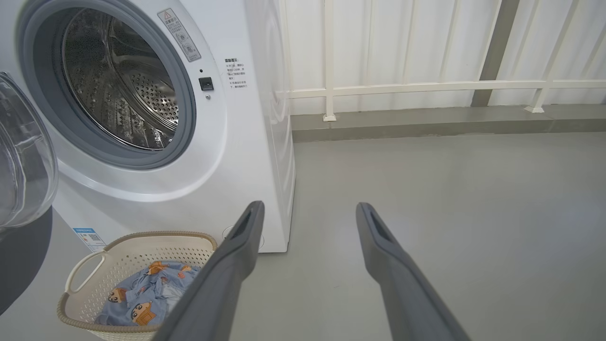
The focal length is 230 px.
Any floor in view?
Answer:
yes
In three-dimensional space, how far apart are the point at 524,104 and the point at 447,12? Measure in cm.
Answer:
70.7 cm
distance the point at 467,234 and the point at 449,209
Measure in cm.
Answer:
10.6 cm
